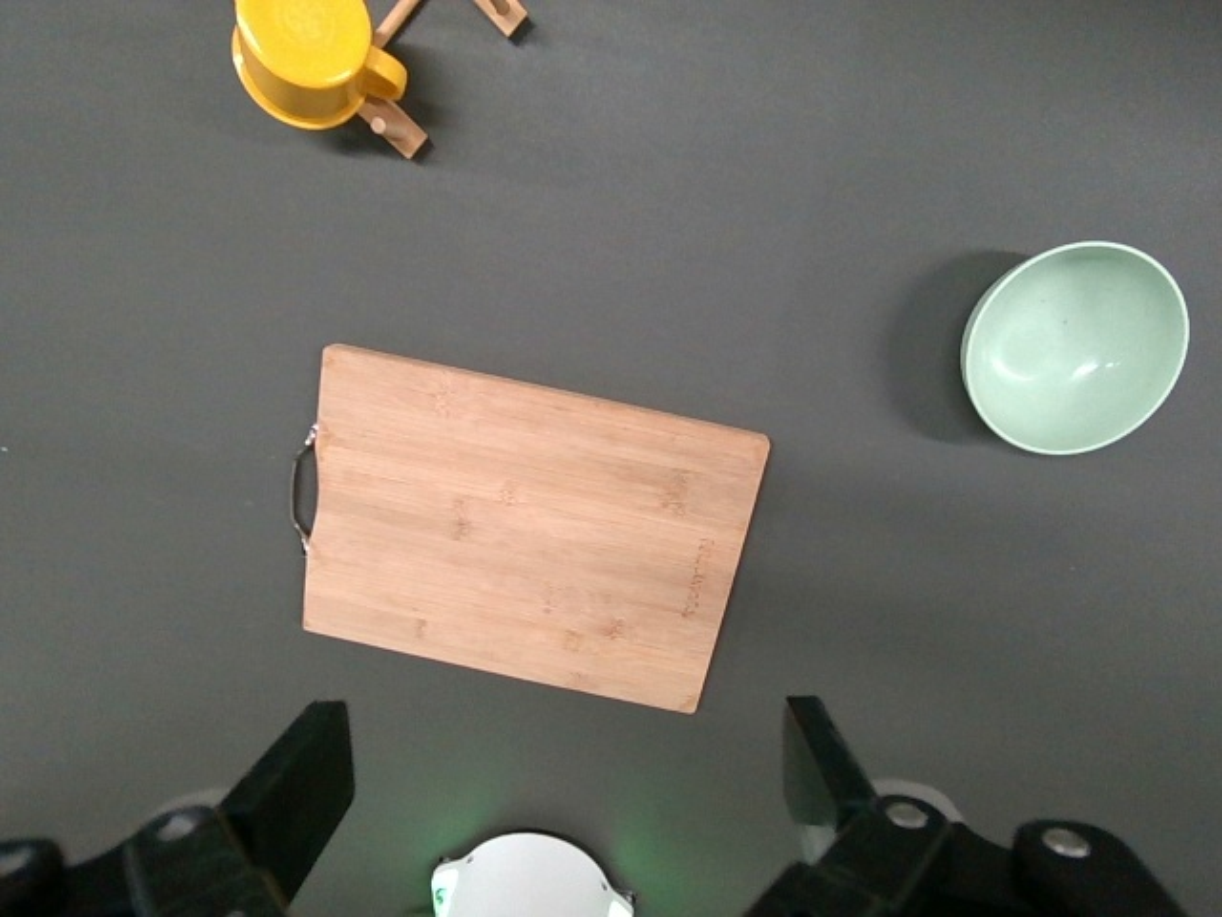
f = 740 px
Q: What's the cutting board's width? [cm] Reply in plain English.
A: The width of the cutting board is 32.4 centimeters.
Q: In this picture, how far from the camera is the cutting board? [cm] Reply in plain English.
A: The z-distance from the camera to the cutting board is 56.4 centimeters.
